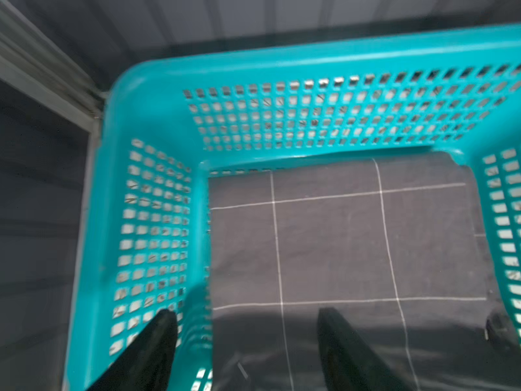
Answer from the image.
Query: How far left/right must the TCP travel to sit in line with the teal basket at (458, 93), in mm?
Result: right by 162 millimeters
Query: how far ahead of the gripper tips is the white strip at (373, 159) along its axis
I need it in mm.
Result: 143 millimeters
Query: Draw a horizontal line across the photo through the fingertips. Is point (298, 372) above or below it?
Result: below
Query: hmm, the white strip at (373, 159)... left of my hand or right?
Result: right
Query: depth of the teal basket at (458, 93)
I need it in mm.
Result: 165 millimeters
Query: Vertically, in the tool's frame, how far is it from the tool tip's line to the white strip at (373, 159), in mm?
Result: up by 20 millimeters
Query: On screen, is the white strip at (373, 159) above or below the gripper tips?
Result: above
